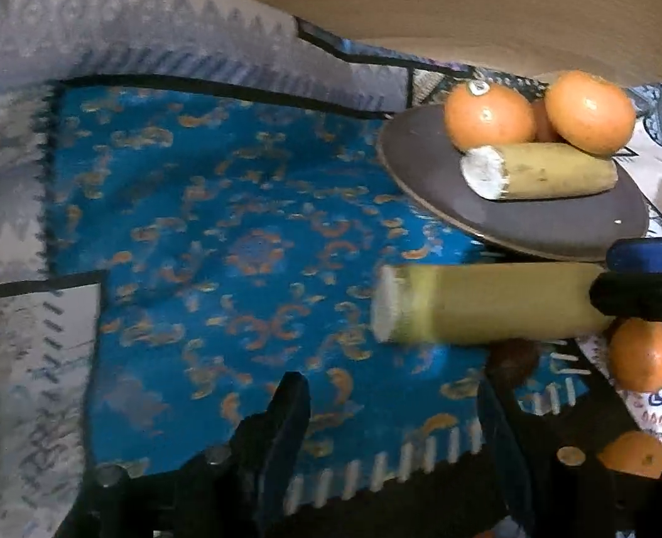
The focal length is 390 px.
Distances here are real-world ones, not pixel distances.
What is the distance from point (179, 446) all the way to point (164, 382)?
0.032 meters

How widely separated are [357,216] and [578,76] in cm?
16.9

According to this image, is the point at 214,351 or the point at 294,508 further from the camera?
the point at 214,351

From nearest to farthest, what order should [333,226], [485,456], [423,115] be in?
[485,456] < [333,226] < [423,115]

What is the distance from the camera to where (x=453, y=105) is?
0.762 ft

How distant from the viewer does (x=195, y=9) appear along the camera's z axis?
0.462ft

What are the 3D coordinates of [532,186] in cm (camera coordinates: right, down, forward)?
(11.7, -5.0, 20.1)

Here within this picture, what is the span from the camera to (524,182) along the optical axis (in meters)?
0.199

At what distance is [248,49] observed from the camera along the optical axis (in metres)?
0.175

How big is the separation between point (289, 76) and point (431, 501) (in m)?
0.224

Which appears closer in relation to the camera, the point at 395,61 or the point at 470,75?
the point at 395,61

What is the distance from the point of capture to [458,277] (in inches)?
5.90

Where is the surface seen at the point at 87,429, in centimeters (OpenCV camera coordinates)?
(-11.0, 6.7, 13.5)

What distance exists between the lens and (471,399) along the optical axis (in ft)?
0.468

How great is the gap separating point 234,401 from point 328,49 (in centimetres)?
22.8

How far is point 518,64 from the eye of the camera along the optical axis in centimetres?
31.9

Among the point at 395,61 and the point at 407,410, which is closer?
the point at 407,410

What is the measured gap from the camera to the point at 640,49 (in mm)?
297

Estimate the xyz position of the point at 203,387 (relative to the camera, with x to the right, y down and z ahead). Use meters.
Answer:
(-0.055, 0.048, 0.151)

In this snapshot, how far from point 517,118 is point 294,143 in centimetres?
14.3

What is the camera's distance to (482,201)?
0.714 ft

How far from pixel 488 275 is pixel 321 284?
79 mm

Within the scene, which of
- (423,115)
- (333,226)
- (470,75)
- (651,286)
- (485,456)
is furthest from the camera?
(470,75)
